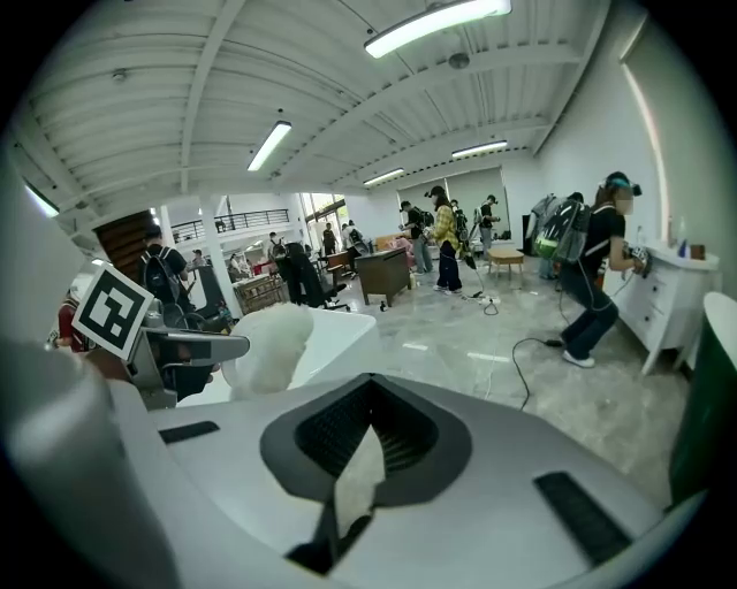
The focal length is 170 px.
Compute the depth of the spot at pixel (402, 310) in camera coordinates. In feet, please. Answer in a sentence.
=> The spot at pixel (402, 310) has a depth from the camera of 7.4 ft.
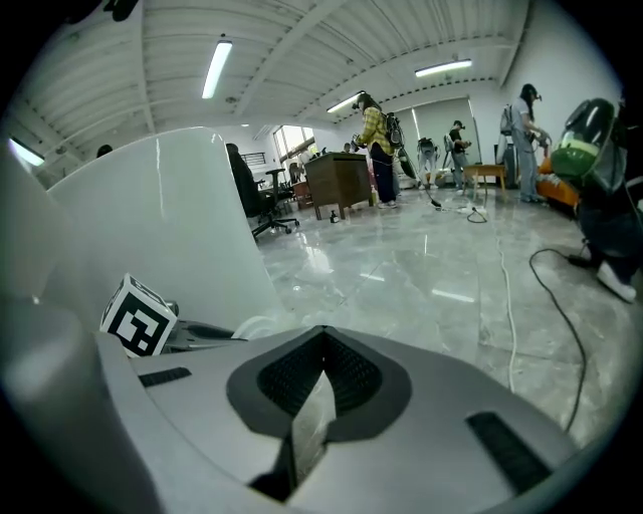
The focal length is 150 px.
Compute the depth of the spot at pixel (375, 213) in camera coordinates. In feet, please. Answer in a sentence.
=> The spot at pixel (375, 213) has a depth from the camera of 5.4 ft.
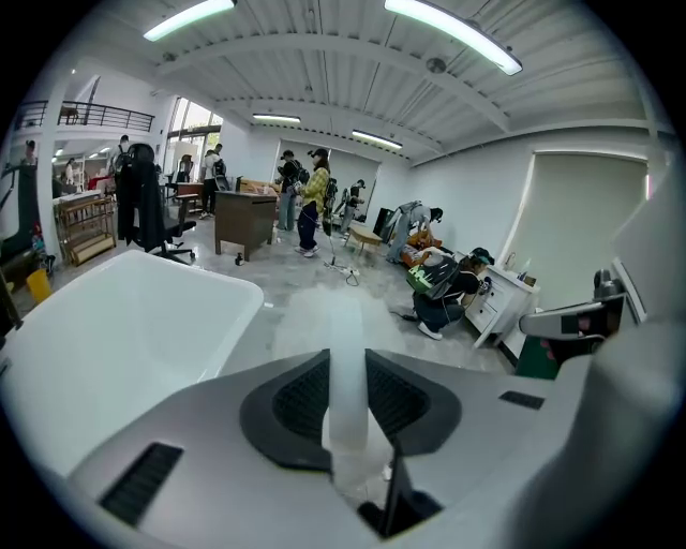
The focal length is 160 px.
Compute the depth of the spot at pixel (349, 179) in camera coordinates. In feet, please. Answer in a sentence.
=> The spot at pixel (349, 179) has a depth from the camera of 16.3 ft.
